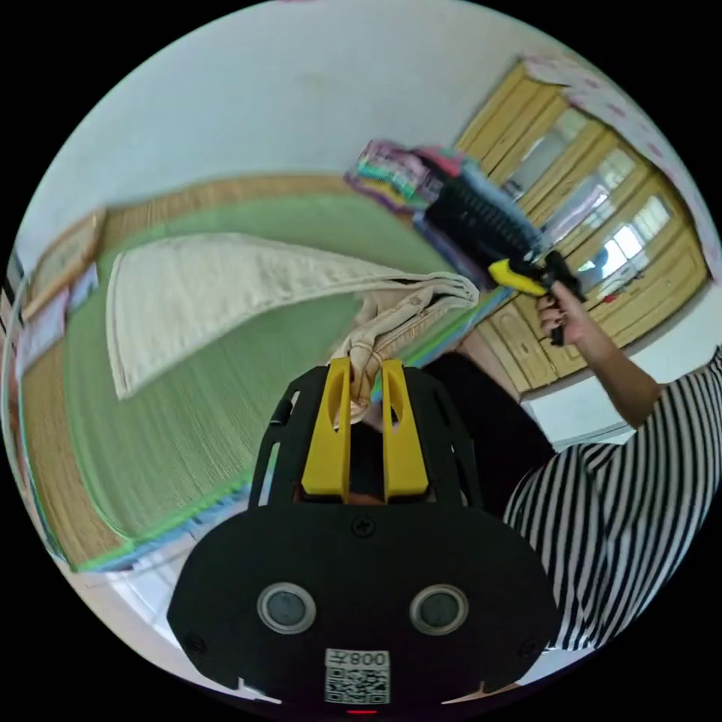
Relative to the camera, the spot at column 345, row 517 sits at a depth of 1.9 in.
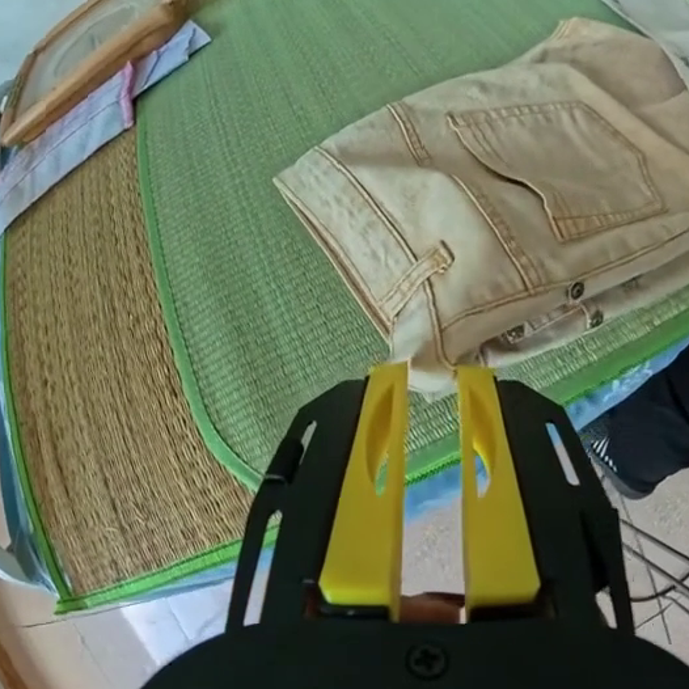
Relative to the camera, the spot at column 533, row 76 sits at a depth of 13.1 in.
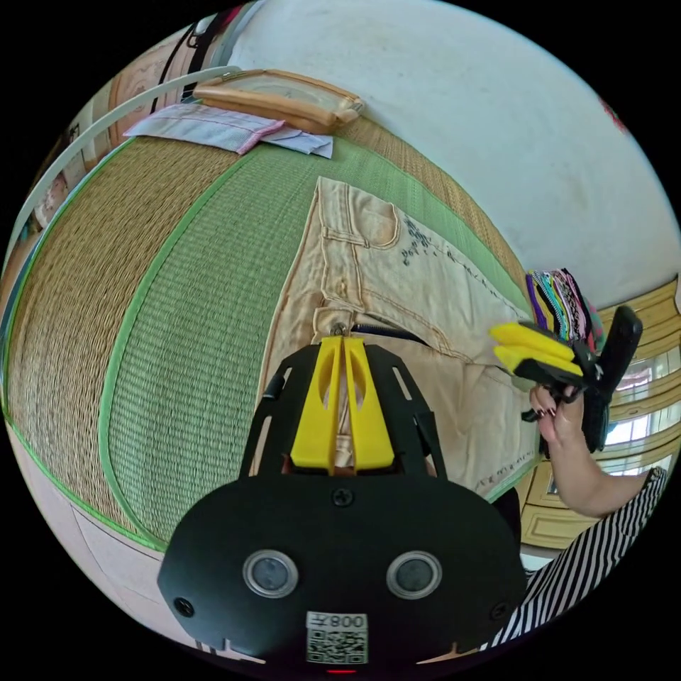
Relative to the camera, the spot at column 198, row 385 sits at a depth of 6.5 in.
